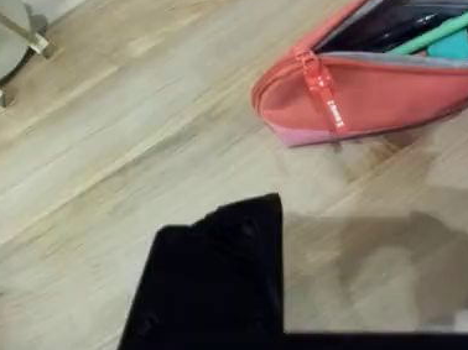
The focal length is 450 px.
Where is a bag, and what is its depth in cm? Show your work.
Position in the image: (339, 90)
Endpoints: (359, 0), (423, 122)
Apparent size = √((423 − 359)² + (122 − 0)²) = 138 px
Physical size ≈ 11.1 cm
Depth = focal length × physical size / apparent size = 450 × 11.1 / 138 = 36.2 cm
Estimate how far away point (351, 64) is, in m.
0.341
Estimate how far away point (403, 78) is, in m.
0.347
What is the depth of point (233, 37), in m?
0.457
